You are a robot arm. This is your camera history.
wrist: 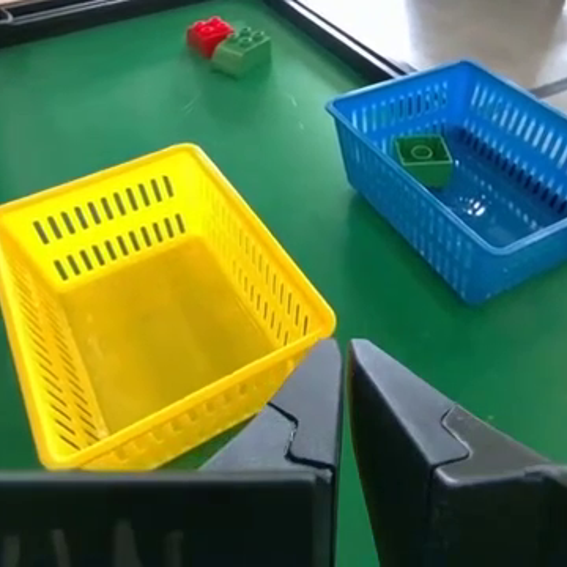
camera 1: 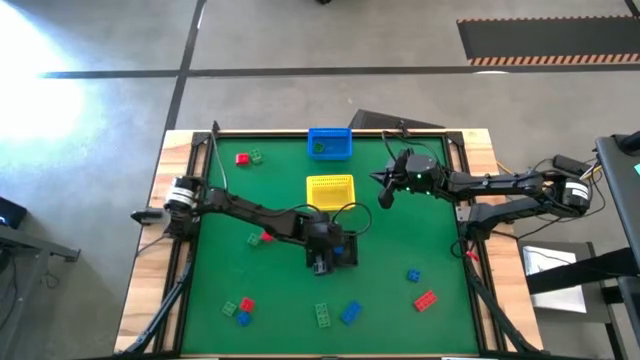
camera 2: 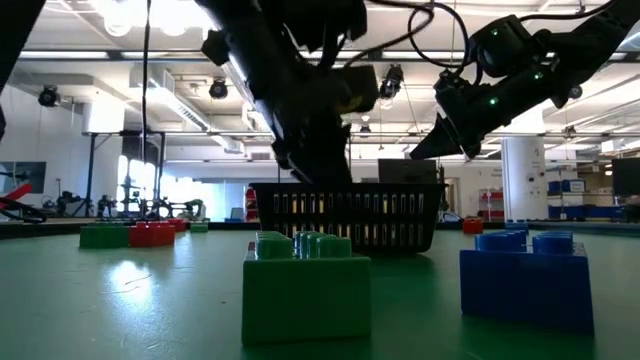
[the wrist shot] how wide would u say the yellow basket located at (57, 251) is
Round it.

11 centimetres

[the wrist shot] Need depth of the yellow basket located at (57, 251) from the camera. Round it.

27 centimetres

